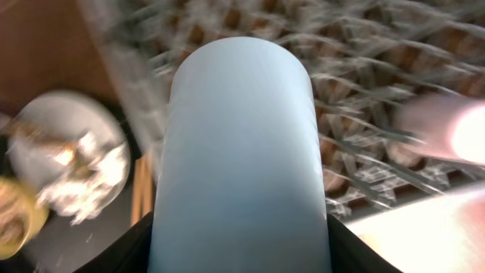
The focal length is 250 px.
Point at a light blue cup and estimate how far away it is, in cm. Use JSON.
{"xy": [239, 223], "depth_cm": 6.7}
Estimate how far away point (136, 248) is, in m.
0.065
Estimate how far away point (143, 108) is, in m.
0.276
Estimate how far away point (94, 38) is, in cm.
37.3
